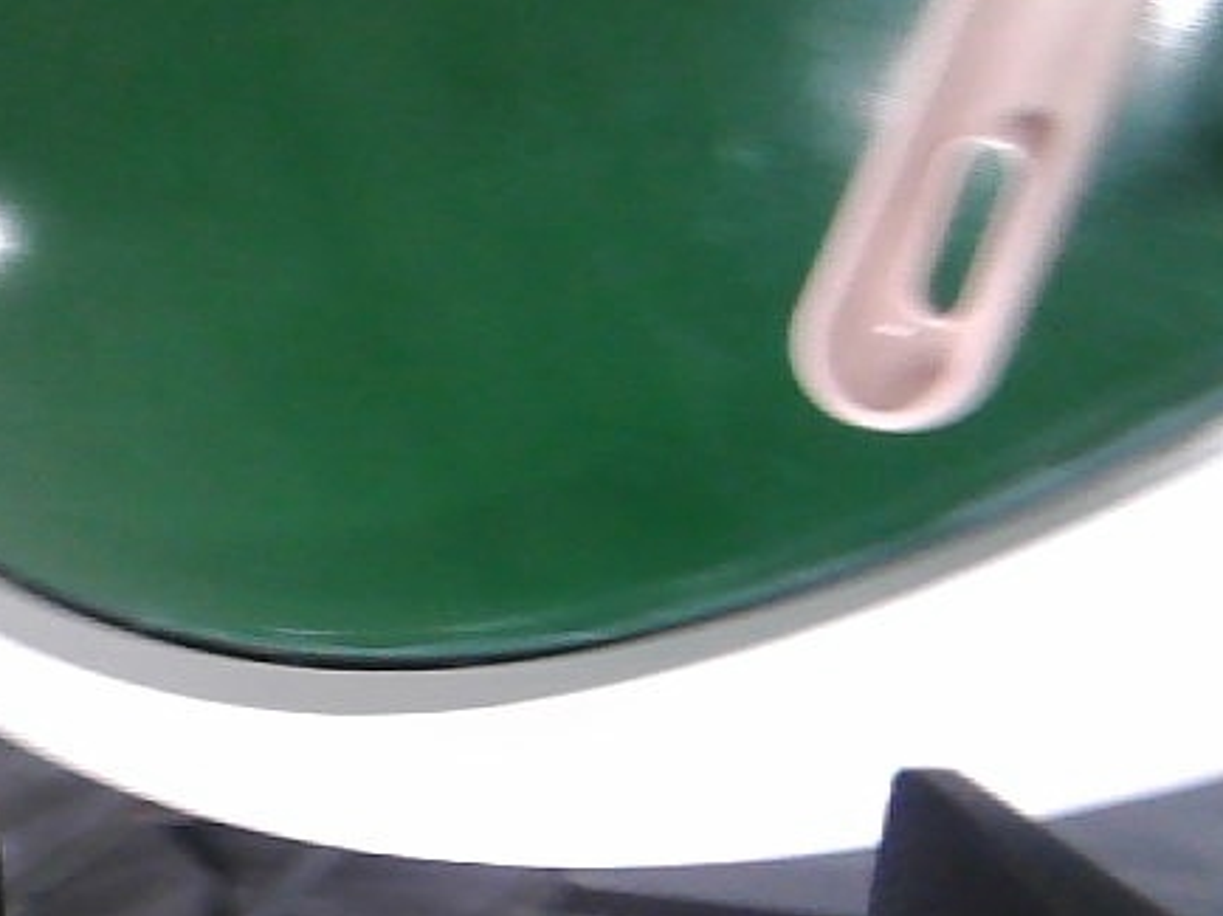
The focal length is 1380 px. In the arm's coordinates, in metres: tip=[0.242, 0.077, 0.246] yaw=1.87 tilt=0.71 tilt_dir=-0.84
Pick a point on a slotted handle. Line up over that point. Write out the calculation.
Slotted handle: at (1015, 63)
Going straight down, the gripper lands at: (1015, 278)
Error right in the picture ≈ -0.011 m
Error up in the picture ≈ 0.028 m
Picture right, in the arm's axes = (cos(yaw), sin(yaw)) = (cos(1.87), sin(1.87)) = (-0.295, 0.956)
Picture up, in the arm's axes = (-sin(yaw), cos(yaw)) = (-0.956, -0.295)
Move = error right × picture right + error up × picture up = -0.011 × (-0.295, 0.956) + 0.028 × (-0.956, -0.295) = (-0.024, -0.019) m
Target = tip + move = (0.242, 0.077) + (-0.024, -0.019) = (0.218, 0.058) m
Length of the move = √((-0.024)² + (-0.019)²) = 0.031 m
Lined up before moving (within 0.02 m)? 0.031 ≥ 0.02, so no
